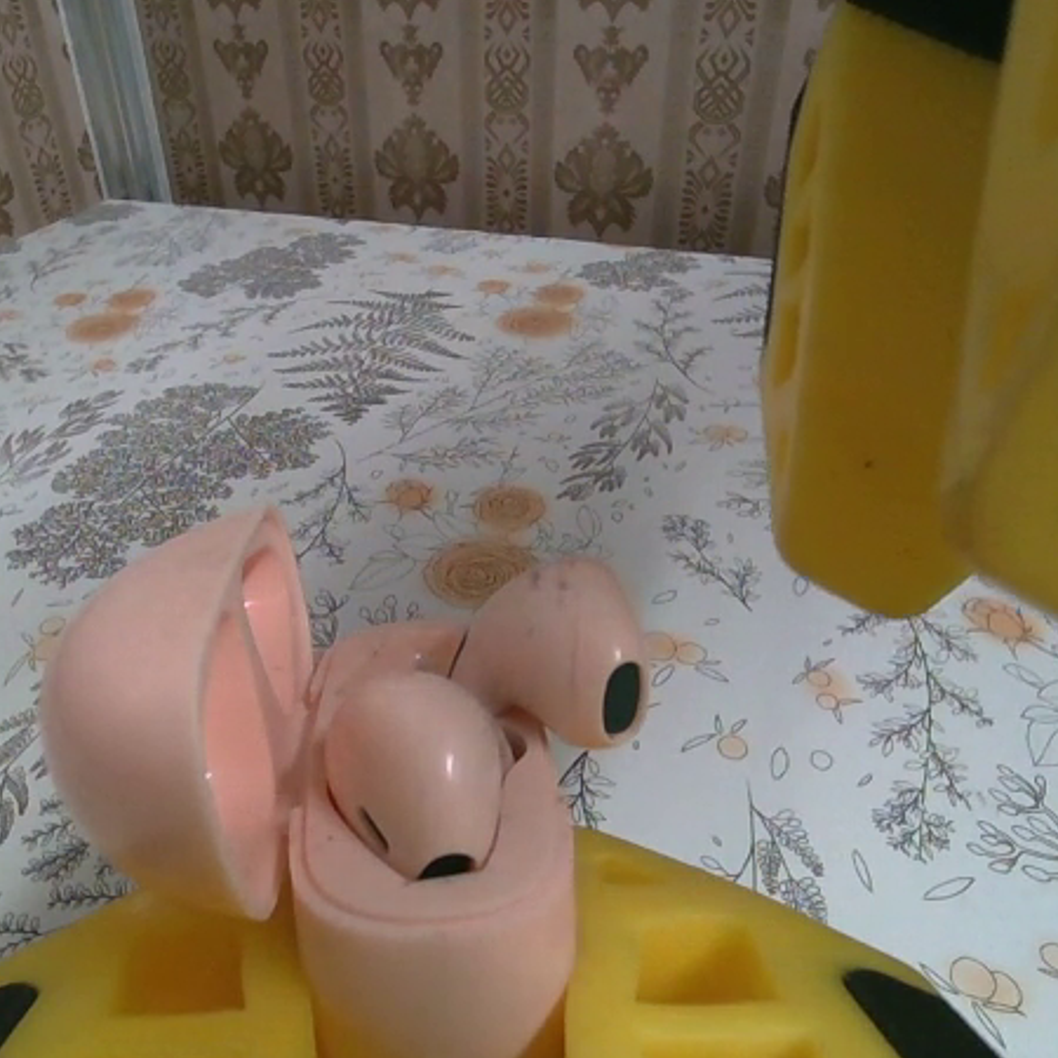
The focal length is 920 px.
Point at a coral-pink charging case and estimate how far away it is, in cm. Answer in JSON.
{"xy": [186, 692], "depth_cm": 5.7}
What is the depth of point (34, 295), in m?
0.555
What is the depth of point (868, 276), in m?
0.087
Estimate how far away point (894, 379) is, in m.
0.088
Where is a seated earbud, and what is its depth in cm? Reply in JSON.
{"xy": [410, 744], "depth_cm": 6.2}
